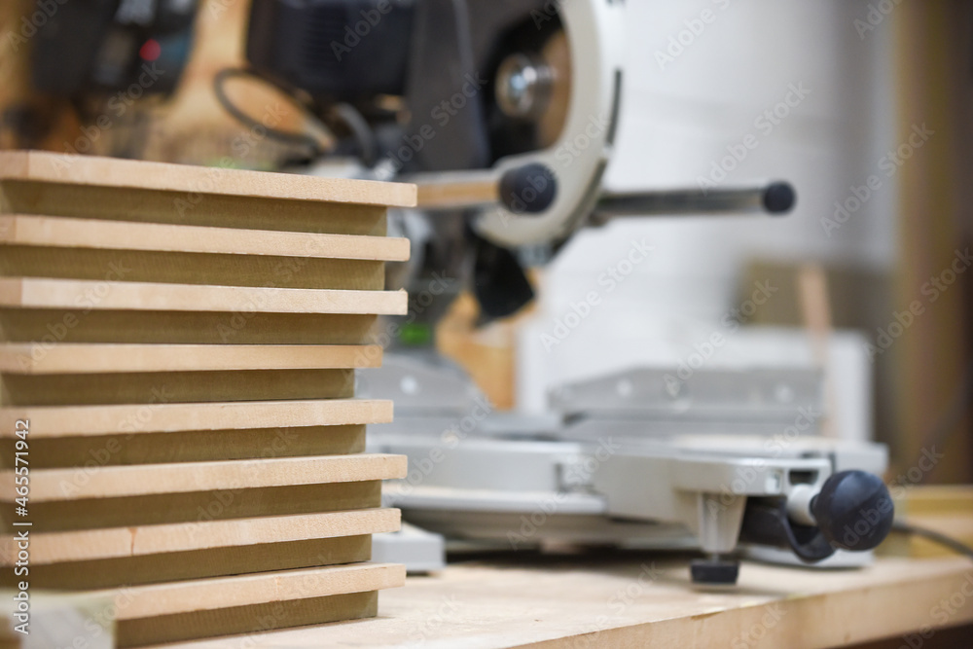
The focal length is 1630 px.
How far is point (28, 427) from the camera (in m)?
0.825
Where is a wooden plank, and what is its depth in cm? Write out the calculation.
Pixel: (255, 590)
Endpoints: (97, 595), (404, 572)
Span in pixels = √((404 - 97)² + (595 - 572)²) = 308 px
Real span ≈ 16.5 cm
Depth = focal length · real span / span in pixels = 1630 · 16.5 / 308 = 87.3 cm
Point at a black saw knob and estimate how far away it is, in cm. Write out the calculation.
Pixel: (853, 510)
Endpoints: (827, 479), (881, 542)
Span in pixels = √((881 - 827)² + (542 - 479)²) = 83 px
Real span ≈ 4.8 cm
Depth = focal length · real span / span in pixels = 1630 · 4.8 / 83 = 94.3 cm
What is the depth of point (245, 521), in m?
0.875
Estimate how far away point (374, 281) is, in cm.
92.6
